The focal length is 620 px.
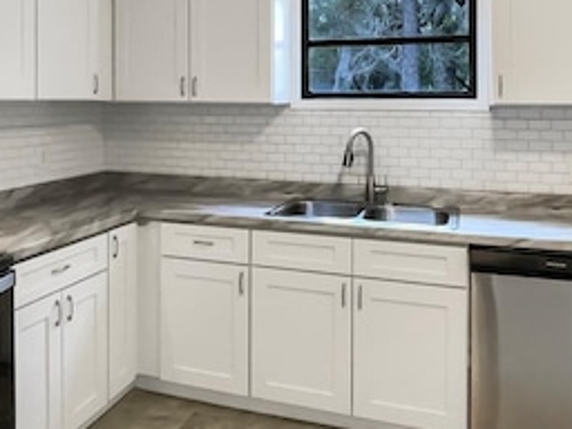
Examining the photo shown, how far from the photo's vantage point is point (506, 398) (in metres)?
2.62

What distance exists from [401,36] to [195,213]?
145 cm

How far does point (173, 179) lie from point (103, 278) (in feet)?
3.30

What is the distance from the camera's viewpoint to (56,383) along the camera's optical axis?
100 inches

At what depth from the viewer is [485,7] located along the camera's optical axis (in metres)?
3.05

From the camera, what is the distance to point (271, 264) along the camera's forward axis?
287cm

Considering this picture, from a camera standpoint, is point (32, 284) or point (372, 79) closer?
point (32, 284)

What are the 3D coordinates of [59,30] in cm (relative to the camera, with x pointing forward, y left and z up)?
(287, 111, 90)

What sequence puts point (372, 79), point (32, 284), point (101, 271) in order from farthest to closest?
point (372, 79)
point (101, 271)
point (32, 284)

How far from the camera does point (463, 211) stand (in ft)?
10.2

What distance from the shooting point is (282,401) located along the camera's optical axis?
2975 mm

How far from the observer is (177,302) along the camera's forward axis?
306 cm

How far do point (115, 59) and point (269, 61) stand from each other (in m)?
0.91

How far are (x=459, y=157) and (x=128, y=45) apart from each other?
187 centimetres

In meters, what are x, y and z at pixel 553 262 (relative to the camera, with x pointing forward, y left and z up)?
(2.47, -1.03, -0.17)

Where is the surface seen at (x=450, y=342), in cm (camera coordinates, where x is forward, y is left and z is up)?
(267, -67, -51)

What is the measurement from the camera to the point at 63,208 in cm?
307

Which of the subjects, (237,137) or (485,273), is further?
(237,137)

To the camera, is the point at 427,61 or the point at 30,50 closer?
the point at 30,50

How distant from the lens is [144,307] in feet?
10.3

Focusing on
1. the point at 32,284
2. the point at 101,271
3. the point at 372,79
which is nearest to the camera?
the point at 32,284

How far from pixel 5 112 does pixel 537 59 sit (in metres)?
2.54

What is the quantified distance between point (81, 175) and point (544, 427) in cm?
264
